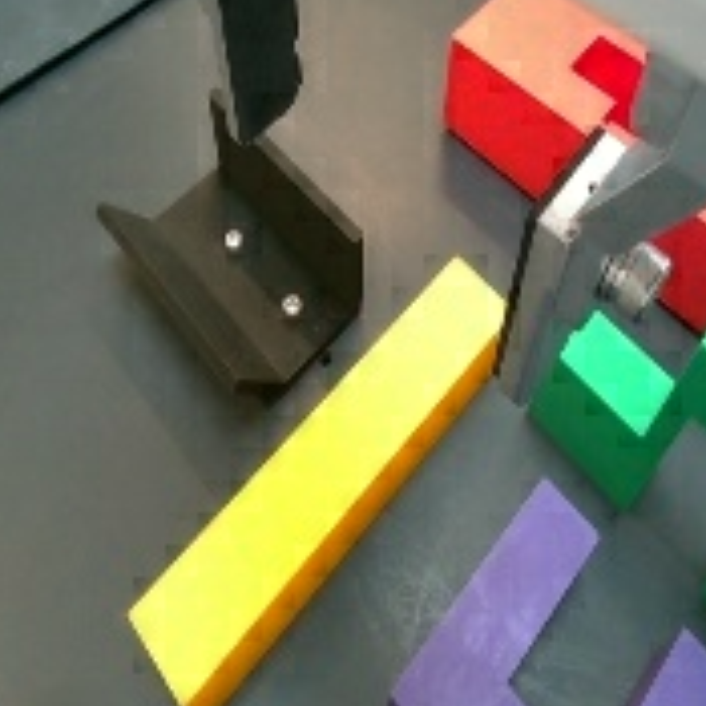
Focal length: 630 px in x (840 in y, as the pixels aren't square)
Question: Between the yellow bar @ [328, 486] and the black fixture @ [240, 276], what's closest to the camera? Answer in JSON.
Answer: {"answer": "yellow bar"}

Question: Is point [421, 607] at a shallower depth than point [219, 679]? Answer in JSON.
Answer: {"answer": false}

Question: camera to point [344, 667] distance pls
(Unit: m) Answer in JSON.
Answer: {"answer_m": 0.275}

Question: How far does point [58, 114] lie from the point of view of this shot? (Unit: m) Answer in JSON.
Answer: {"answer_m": 0.423}

